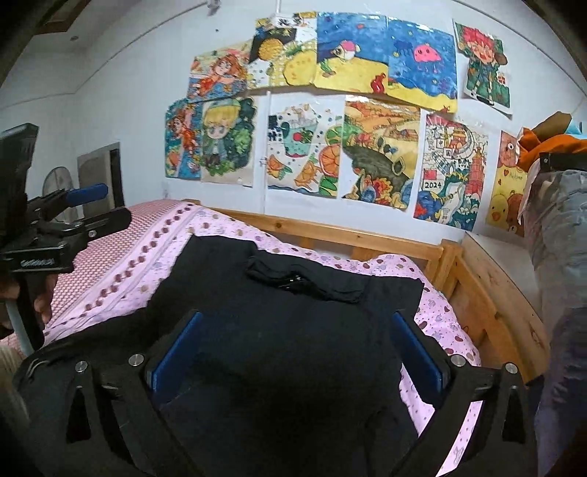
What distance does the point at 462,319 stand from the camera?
20.25 inches

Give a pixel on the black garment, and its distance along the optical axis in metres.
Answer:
[279,330], 0.322 metres

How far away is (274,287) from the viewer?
0.425 metres

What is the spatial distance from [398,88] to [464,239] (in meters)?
0.555

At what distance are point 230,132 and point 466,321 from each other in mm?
1034

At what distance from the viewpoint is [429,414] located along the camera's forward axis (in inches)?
8.10

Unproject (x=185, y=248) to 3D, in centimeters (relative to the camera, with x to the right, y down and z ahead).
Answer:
(-25.0, 0.0, 48.1)

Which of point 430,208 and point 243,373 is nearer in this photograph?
point 243,373

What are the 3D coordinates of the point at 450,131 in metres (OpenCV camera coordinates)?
(0.522, -0.393, 0.549)

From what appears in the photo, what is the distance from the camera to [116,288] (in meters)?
0.374

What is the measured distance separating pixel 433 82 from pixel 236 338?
89.3 centimetres

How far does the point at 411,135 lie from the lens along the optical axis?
1.982 ft

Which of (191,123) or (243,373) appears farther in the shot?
(191,123)

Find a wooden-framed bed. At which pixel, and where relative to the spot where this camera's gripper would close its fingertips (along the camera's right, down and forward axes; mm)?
(473, 294), offset (499, 90, 349)

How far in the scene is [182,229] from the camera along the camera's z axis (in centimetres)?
53.8

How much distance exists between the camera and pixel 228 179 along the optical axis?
86.3 centimetres

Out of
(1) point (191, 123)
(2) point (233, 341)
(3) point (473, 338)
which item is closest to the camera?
(2) point (233, 341)

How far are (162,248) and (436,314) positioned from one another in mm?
635

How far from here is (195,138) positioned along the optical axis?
2.723 feet
